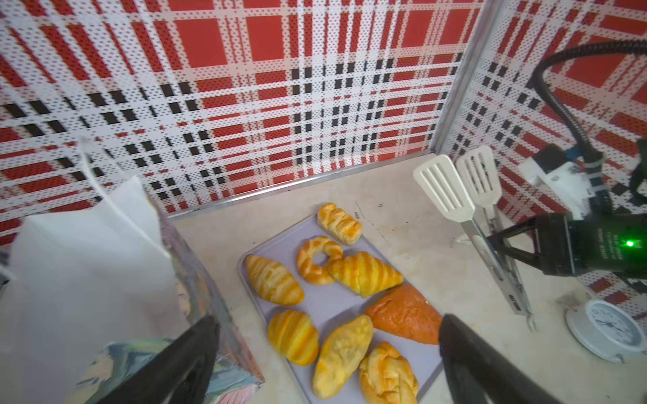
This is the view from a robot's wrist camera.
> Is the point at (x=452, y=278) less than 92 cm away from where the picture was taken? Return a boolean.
true
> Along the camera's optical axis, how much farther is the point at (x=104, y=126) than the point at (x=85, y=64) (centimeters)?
approximately 7 cm
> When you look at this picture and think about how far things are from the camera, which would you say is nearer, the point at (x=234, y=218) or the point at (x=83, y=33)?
the point at (x=83, y=33)
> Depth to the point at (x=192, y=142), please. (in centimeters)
approximately 52 cm
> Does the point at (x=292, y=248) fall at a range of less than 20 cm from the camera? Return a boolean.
false
